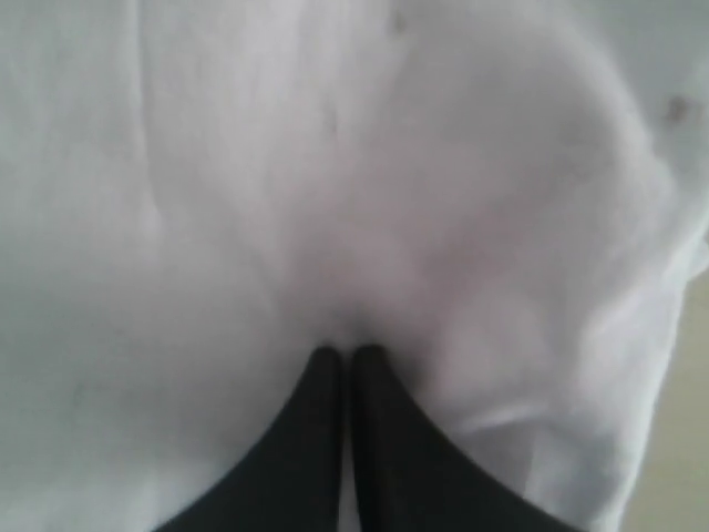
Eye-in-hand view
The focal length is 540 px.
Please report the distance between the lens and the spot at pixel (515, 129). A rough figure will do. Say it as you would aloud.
eleven centimetres
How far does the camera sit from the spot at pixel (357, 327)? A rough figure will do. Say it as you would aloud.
twelve centimetres
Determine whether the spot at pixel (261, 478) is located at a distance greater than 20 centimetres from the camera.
no
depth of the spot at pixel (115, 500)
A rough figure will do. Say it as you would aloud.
twelve centimetres
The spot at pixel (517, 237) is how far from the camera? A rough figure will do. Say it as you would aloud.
eleven centimetres
